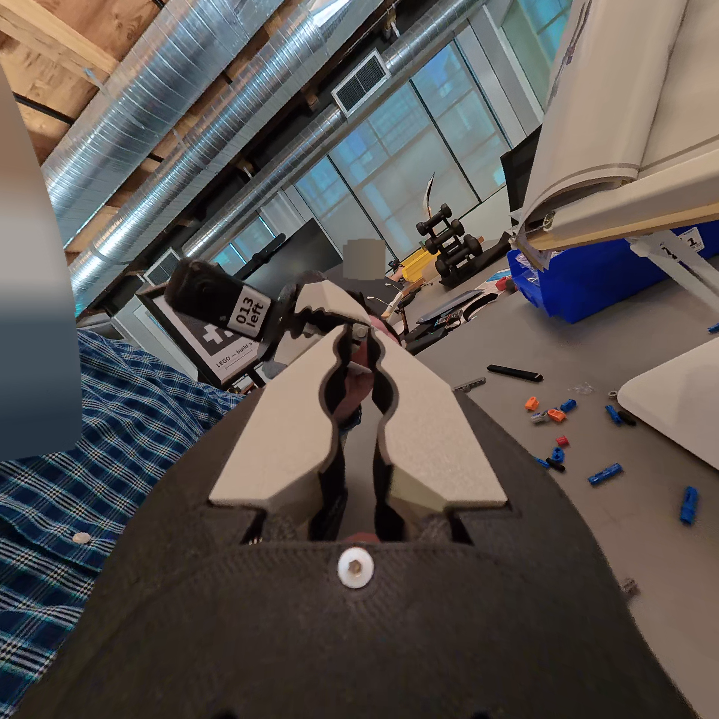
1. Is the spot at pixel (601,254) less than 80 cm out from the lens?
yep
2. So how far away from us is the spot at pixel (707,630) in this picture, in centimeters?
14.2 cm
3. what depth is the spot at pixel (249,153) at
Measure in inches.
169.6 in
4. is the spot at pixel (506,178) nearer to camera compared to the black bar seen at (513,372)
nope
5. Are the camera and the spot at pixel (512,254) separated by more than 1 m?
nope
